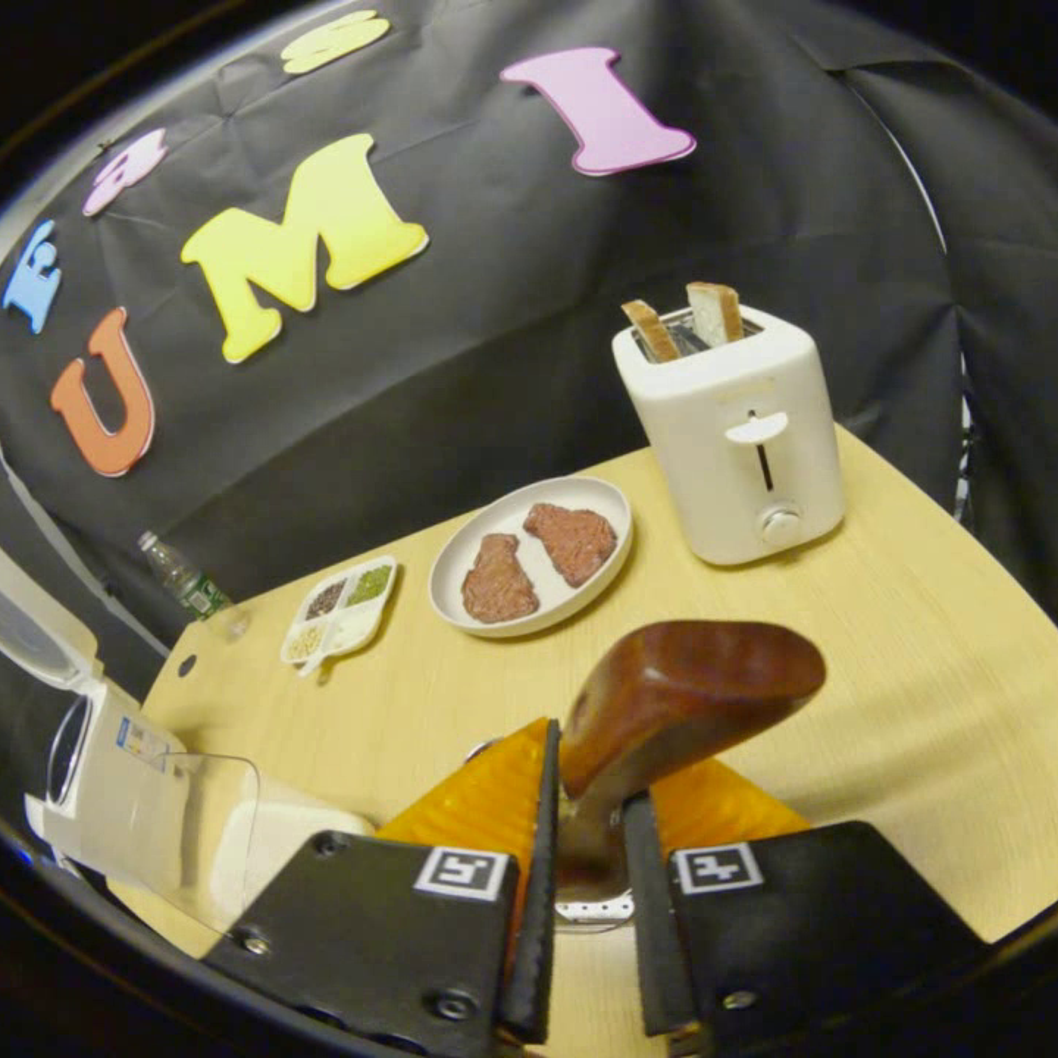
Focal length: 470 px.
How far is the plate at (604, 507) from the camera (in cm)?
45.0
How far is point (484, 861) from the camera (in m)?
0.06
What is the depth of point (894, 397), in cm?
63.4
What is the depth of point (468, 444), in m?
0.65
